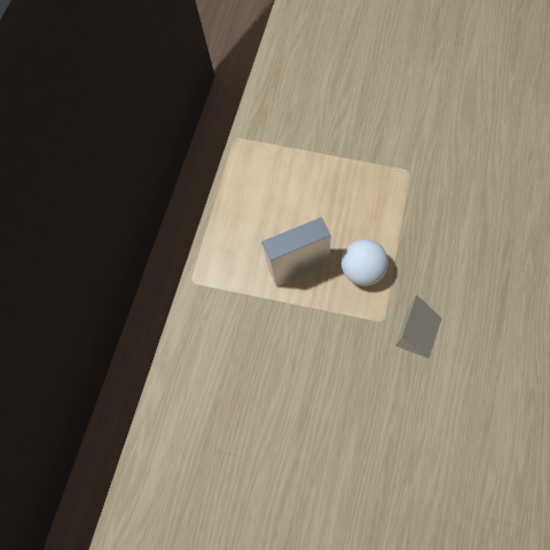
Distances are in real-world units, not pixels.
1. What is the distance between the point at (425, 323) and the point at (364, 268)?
0.115 meters
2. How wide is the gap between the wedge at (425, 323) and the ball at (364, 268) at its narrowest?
0.053 meters
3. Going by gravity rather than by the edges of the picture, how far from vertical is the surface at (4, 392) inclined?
0 degrees
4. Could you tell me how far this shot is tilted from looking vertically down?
19 degrees
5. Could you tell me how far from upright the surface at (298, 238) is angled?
90 degrees
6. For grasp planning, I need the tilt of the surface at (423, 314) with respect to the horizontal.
50 degrees
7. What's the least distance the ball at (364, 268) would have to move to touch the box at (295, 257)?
0.018 meters
